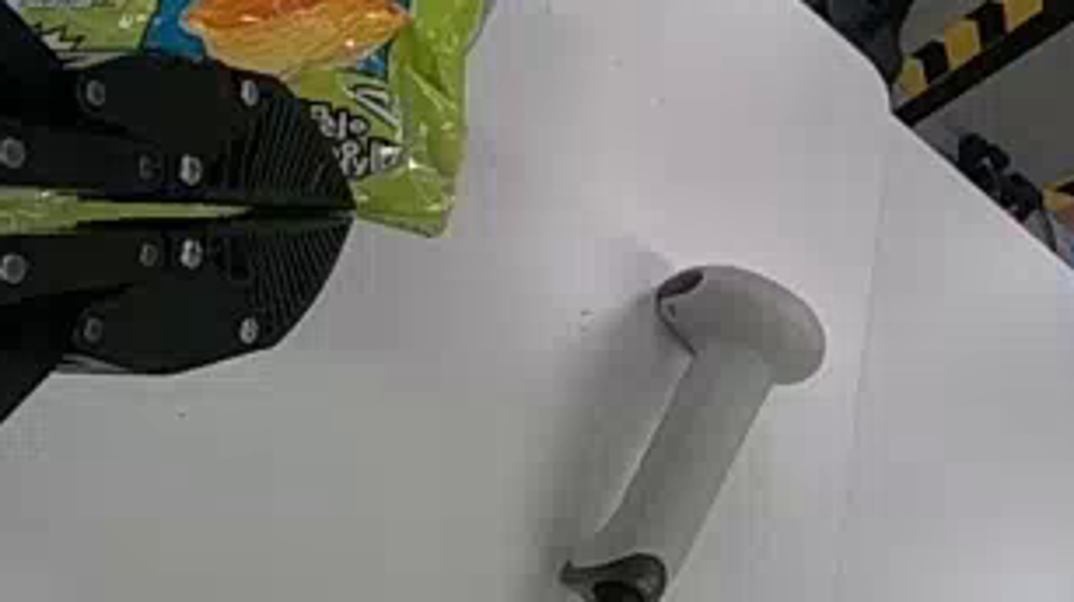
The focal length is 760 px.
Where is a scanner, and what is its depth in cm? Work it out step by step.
Position in the image: (697, 418)
Opposite edges: (564, 584), (771, 280)
Size in pixels = √((771 - 564)² + (584 - 280)²) = 368 px
Physical size ≈ 14.7 cm
Depth = focal length · physical size / size in pixels = 760 · 14.7 / 368 = 30.4 cm
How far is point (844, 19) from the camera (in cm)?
229.3
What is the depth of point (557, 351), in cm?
34.8
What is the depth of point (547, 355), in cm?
34.4
